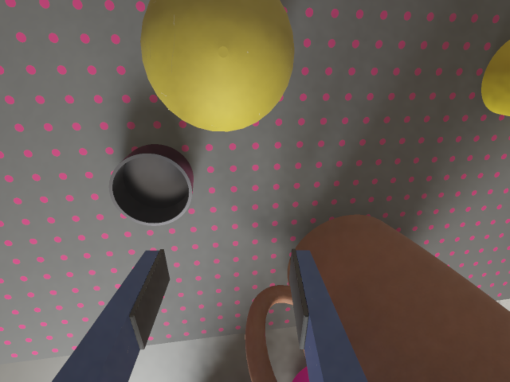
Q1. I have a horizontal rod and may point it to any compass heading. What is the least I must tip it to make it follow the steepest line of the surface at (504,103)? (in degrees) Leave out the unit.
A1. 87

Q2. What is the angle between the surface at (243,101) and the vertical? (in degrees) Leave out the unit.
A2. 54

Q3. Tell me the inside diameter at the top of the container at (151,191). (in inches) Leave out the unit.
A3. 1.4

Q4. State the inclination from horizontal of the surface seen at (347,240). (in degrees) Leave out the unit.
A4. 84

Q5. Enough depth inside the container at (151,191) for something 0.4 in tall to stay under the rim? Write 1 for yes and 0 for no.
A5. 1

